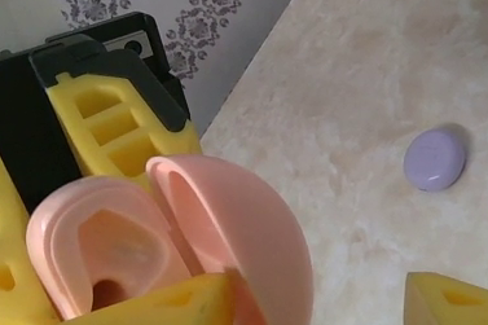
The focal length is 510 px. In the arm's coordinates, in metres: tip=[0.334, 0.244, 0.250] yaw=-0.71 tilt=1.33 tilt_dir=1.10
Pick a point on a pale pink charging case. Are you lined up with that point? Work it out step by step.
Pale pink charging case: pixel (110, 242)
Going straight down, the gripper lands at: (319, 297)
Offset right in the picture ~ -0.022 m
Offset up in the picture ~ 0.007 m
Picture right, in the arm's axes = (cos(yaw), sin(yaw)) = (cos(-0.71), sin(-0.71)) = (0.758, -0.652)
Picture up, in the arm's axes = (-sin(yaw), cos(yaw)) = (0.652, 0.758)
Move = offset right * picture right + offset up * picture up = -0.022 * (0.758, -0.652) + 0.007 * (0.652, 0.758) = (-0.012, 0.020) m
Target = tip + move = (0.334, 0.244) + (-0.012, 0.020) = (0.322, 0.264) m
Length of the move = sqrt((-0.012)**2 + 0.020**2) = 0.023 m
Lined up (within 0.02 m)? 0.023 >= 0.02, so no
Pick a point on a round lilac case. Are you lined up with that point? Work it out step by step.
Round lilac case: pixel (435, 157)
Going straight down, the gripper lands at: (319, 297)
Offset right in the picture ~ -0.077 m, ignoring height (the point only appears right of the landing spot because of the viewpoint)
Offset up in the picture ~ 0.202 m
Picture right, in the arm's axes = (cos(yaw), sin(yaw)) = (cos(-0.71), sin(-0.71)) = (0.758, -0.652)
Picture up, in the arm's axes = (-sin(yaw), cos(yaw)) = (0.652, 0.758)
Move = offset right * picture right + offset up * picture up = -0.077 * (0.758, -0.652) + 0.202 * (0.652, 0.758) = (0.073, 0.203) m
Target = tip + move = (0.334, 0.244) + (0.073, 0.203) = (0.407, 0.447) m
Length of the move = sqrt(0.073**2 + 0.203**2) = 0.216 m
Lined up (within 0.02 m)? 0.216 >= 0.02, so no
